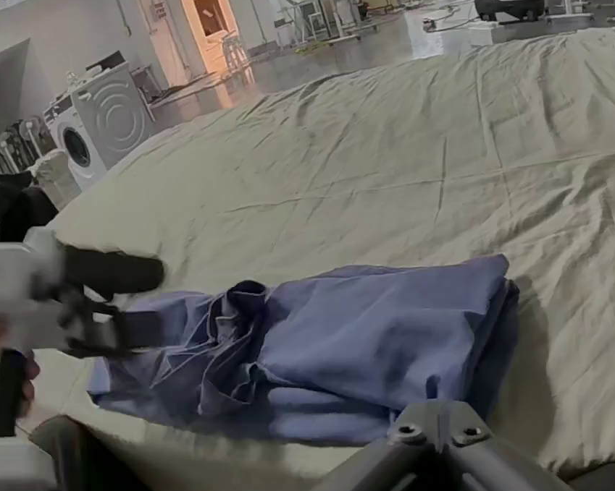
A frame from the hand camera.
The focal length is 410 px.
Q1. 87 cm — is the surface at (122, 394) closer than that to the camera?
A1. Yes.

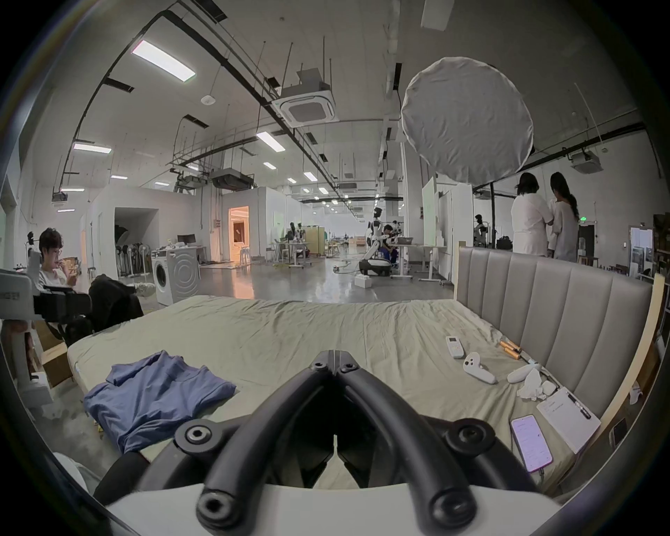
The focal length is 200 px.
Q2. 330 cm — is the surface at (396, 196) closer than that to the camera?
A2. No.

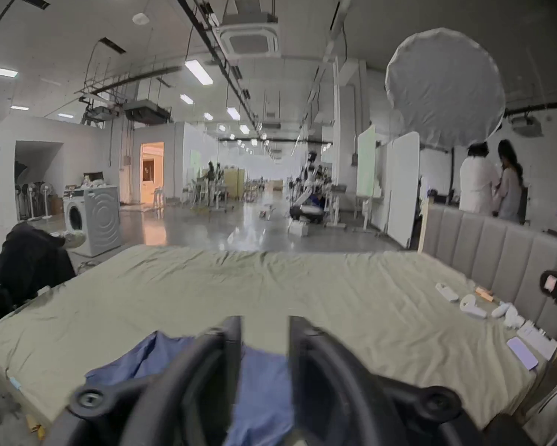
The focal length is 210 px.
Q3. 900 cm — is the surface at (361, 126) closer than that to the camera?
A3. Yes.

